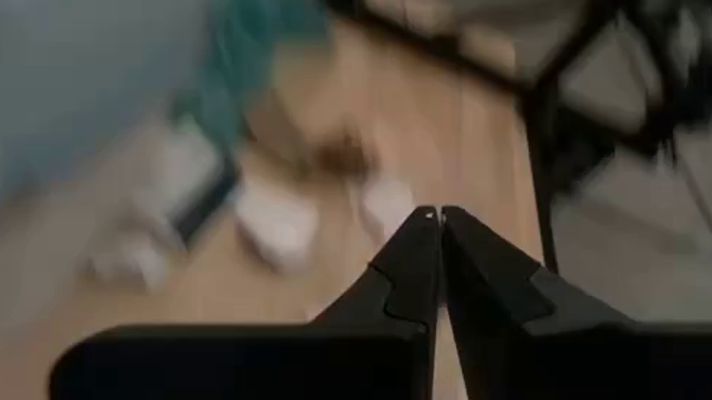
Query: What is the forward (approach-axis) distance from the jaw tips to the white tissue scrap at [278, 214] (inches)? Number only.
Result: 11.3
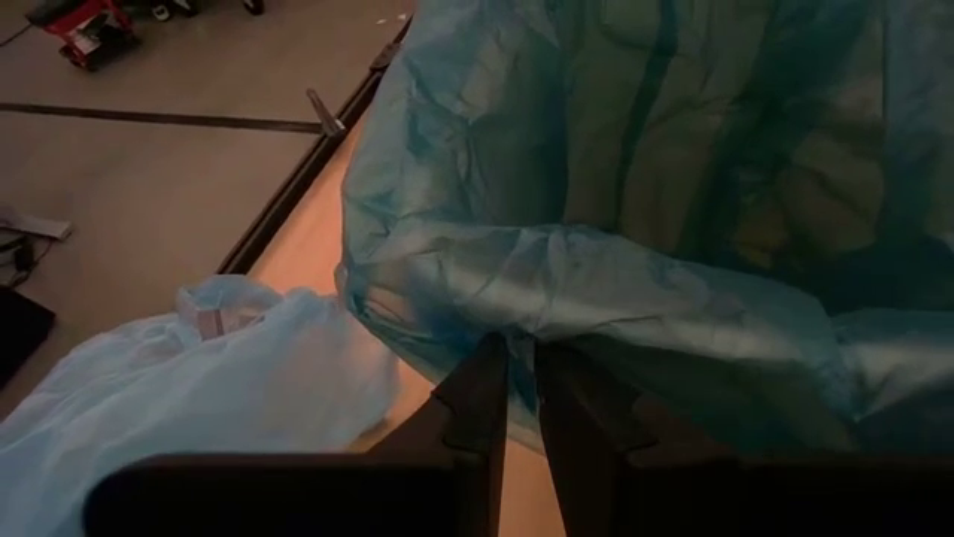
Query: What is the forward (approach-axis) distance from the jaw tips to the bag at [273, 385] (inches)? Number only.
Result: 5.8
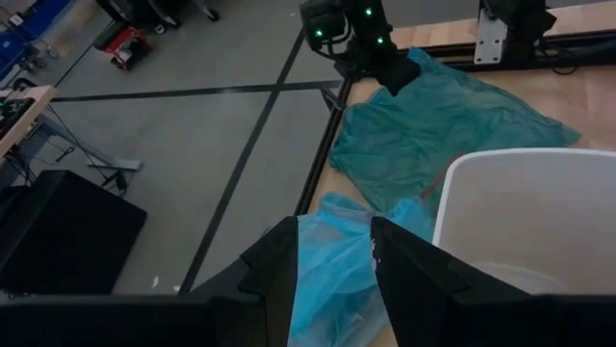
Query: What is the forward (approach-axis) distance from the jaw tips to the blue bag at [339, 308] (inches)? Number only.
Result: 10.1
